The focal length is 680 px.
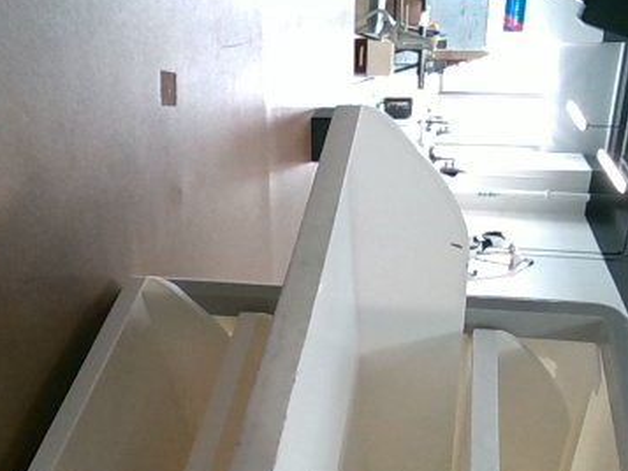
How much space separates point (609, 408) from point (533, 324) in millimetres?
55

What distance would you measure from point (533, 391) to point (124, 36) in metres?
0.315

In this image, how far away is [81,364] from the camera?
369 millimetres

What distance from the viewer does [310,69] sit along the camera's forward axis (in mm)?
1037

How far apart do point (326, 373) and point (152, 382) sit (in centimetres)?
17.7

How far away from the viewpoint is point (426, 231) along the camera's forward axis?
0.335 m

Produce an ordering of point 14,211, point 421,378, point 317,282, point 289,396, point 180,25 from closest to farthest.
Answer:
point 289,396 < point 317,282 < point 14,211 < point 421,378 < point 180,25

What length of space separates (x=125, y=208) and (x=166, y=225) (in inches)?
2.79

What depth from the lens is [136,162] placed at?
429mm

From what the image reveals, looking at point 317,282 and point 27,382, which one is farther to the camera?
point 27,382

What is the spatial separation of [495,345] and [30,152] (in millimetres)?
257

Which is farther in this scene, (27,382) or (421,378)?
(421,378)

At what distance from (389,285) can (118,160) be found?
0.183 metres

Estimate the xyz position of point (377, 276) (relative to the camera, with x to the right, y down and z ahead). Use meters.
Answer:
(0.029, 0.020, 0.328)

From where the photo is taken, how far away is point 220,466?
0.332 metres

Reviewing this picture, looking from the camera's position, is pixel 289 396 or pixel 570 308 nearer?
pixel 289 396

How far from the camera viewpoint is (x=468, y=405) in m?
0.356

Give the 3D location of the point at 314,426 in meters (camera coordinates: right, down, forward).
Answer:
(0.000, 0.068, 0.242)

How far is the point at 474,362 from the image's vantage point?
365 millimetres

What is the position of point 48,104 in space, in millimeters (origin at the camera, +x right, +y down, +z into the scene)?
(-131, -65, 324)

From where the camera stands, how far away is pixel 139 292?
39.1 cm

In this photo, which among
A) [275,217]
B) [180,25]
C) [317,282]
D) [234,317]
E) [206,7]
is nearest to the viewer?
[317,282]

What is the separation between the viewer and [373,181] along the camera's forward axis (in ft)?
0.958
